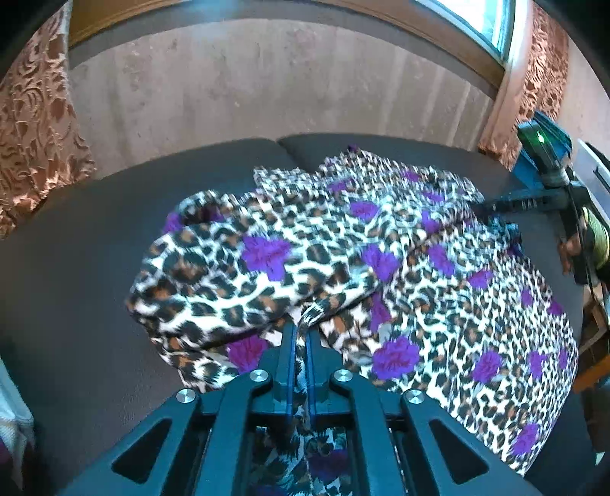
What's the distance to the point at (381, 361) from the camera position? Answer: 13.1 centimeters
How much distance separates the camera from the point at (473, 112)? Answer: 58.8 centimeters
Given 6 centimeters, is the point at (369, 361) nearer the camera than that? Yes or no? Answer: No
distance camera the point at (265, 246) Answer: 16.5 centimeters
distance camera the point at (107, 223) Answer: 21.5 centimeters
